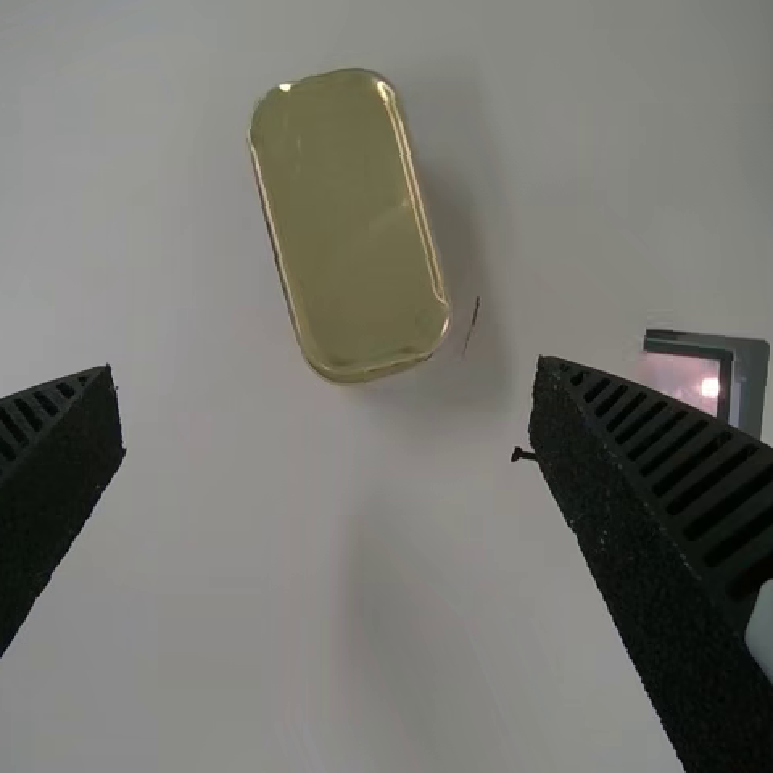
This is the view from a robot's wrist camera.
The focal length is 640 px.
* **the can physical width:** 50 millimetres
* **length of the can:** 99 millimetres
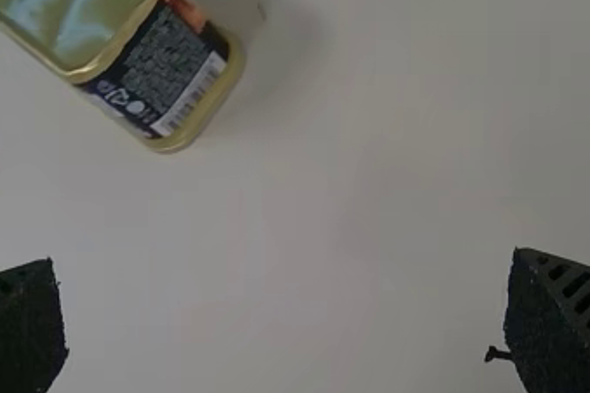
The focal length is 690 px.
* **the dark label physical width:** 46 millimetres
